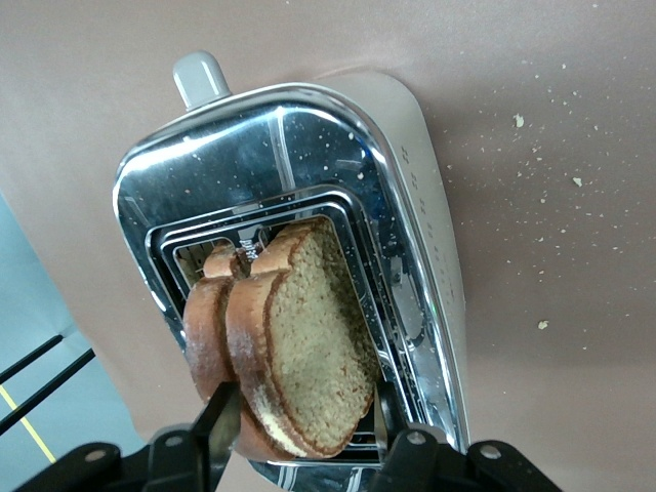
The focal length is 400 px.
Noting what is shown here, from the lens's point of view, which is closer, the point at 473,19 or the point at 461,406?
the point at 461,406

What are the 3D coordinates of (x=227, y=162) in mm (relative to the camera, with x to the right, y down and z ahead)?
(-45, -38, 171)

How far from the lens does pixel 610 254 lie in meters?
0.321

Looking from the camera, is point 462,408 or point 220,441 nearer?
point 220,441

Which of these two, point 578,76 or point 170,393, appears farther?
point 170,393

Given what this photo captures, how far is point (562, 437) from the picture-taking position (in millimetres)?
412

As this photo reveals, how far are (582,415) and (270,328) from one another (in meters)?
0.388

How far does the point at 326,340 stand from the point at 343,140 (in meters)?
0.094

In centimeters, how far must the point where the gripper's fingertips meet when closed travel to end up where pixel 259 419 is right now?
2.2

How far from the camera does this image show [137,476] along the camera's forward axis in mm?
105

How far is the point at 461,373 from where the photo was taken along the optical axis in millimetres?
220

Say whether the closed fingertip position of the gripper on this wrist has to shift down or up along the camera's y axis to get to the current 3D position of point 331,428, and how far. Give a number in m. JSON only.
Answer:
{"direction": "down", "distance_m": 0.022}

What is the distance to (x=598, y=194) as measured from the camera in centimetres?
30.5

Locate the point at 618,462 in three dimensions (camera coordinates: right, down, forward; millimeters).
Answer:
(296, 219, 407)

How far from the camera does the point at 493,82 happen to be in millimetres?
292

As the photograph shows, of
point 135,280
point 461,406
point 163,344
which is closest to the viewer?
point 461,406

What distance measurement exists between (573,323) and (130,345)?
527 mm

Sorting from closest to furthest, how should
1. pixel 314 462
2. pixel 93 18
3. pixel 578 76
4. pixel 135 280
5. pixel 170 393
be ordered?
pixel 314 462
pixel 578 76
pixel 93 18
pixel 135 280
pixel 170 393

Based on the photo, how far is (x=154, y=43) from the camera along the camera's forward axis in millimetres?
346

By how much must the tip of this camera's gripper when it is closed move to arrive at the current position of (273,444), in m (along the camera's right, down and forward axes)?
(-0.017, 0.028, 0.019)

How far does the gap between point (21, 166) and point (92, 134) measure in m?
0.118

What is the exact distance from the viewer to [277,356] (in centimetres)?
15.8

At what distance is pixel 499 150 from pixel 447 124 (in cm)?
4.6

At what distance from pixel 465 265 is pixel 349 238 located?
0.219 meters

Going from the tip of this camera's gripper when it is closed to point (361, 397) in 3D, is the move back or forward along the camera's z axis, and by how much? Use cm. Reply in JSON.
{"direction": "forward", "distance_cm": 5.0}

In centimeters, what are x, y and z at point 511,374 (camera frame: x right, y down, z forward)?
(18.1, 12.5, 39.6)

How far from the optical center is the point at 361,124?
15.5 centimetres
